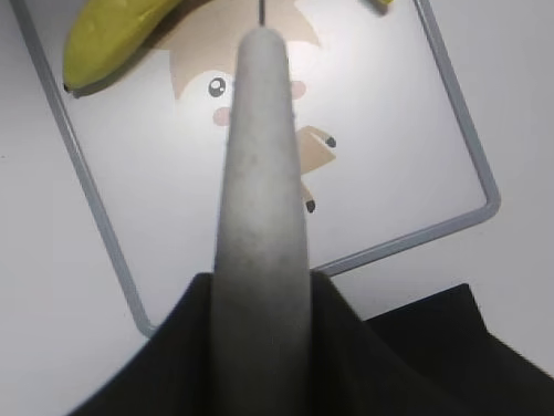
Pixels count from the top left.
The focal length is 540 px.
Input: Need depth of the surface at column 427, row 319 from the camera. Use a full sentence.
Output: The depth at the surface at column 427, row 319 is 315mm.
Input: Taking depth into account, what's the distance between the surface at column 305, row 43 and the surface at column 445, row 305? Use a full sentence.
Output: A straight line from the surface at column 305, row 43 to the surface at column 445, row 305 would be 169mm long.
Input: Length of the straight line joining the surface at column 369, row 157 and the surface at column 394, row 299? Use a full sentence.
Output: A string stretched from the surface at column 369, row 157 to the surface at column 394, row 299 would measure 84mm.
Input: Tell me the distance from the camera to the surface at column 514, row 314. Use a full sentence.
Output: The depth at the surface at column 514, row 314 is 315mm.
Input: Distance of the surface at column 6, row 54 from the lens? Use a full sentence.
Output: In this image, the depth of the surface at column 6, row 54 is roughly 315mm.
